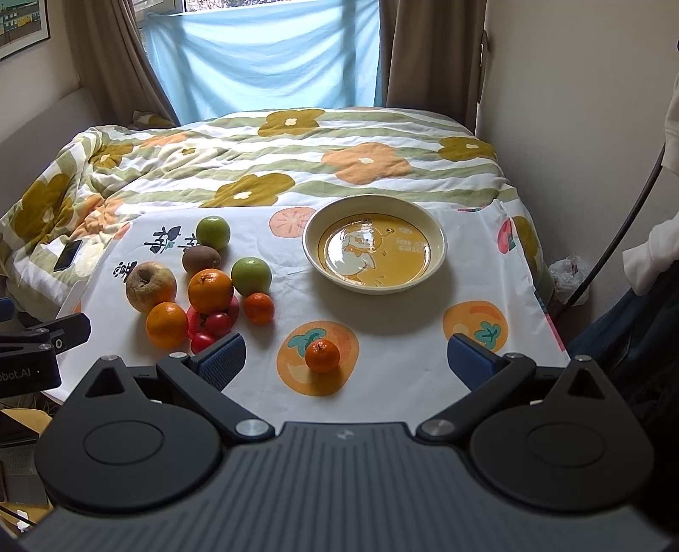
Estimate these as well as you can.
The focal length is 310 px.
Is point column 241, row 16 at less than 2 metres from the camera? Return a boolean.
True
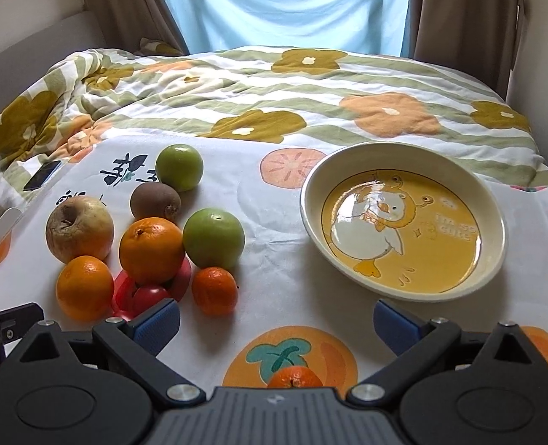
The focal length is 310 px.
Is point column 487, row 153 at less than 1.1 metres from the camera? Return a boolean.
True
